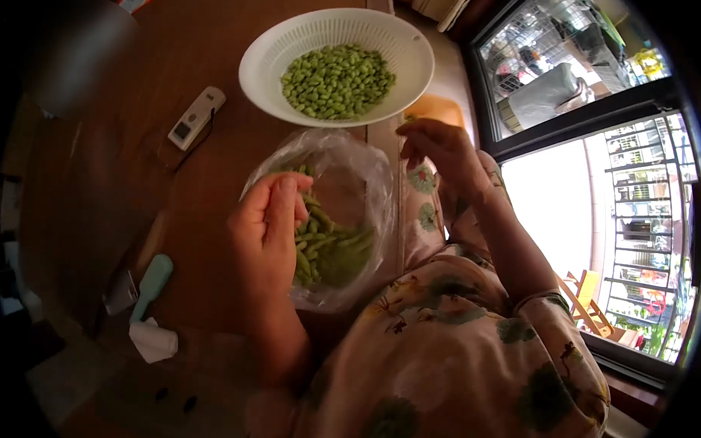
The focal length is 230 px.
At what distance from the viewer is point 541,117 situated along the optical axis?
79.5 cm

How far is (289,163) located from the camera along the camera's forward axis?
33.4cm

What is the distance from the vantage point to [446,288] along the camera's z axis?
33.7 cm

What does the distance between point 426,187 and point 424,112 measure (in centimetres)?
55.1

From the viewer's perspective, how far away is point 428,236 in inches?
16.49

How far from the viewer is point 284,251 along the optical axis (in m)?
0.187

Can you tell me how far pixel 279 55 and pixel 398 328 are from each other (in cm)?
44.9

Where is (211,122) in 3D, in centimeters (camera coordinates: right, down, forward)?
(-23.7, -17.0, 32.5)

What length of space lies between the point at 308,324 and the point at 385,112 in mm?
319

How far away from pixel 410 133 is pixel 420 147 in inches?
0.87

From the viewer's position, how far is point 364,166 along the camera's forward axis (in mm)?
347

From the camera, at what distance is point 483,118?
2.974 ft

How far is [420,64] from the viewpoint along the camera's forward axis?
296 millimetres

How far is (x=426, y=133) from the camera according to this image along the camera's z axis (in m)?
0.262

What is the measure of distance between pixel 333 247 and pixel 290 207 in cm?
16.8

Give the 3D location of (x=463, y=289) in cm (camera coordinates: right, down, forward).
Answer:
(18.2, 11.2, 33.1)

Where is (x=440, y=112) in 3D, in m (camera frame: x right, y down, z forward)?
(0.329, -0.398, 0.758)

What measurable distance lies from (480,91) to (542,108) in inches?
13.70
